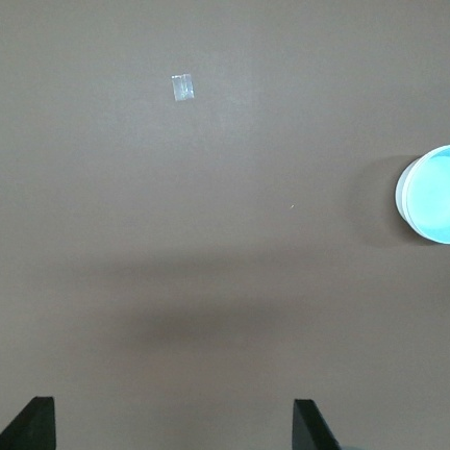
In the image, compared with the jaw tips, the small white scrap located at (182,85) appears higher.
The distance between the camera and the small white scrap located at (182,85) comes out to 50.9 cm.
